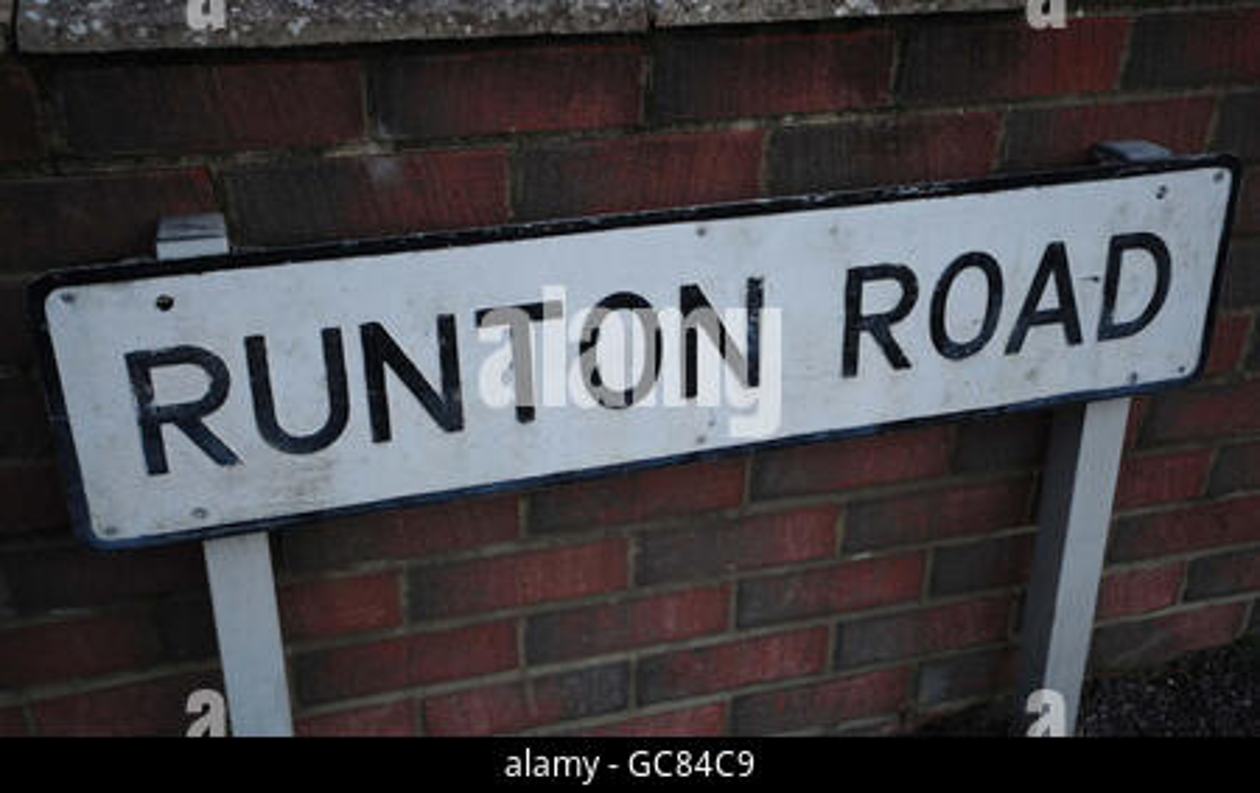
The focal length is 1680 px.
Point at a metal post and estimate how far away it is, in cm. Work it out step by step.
Position in the image: (1071, 533)
Edge pixels: (1026, 729), (1132, 141)
Size in pixels = sqrt((1132 - 1026)^2 + (729 - 141)^2) = 597 px
True size: about 54.9 cm
Distance from the camera = focal length * true size / size in pixels = 1680 * 54.9 / 597 = 154.5 cm
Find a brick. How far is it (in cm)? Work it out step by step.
Position in the image: (208, 107)
Edge pixels: (63, 110), (362, 102)
Size in pixels = sqrt((362 - 63)^2 + (110 - 102)^2) = 299 px
True size: about 21.3 cm
Distance from the camera = focal length * true size / size in pixels = 1680 * 21.3 / 299 = 119.7 cm
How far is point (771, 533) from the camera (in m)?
1.517
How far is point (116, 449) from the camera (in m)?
1.191
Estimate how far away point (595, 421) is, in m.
1.291
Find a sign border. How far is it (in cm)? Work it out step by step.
Position in the image: (572, 231)
Edge pixels: (51, 399), (1227, 231)
Size in pixels = sqrt((1227 - 51)^2 + (399 - 231)^2) = 1188 px
True size: about 84.8 cm
Distance from the camera = focal length * true size / size in pixels = 1680 * 84.8 / 1188 = 119.9 cm
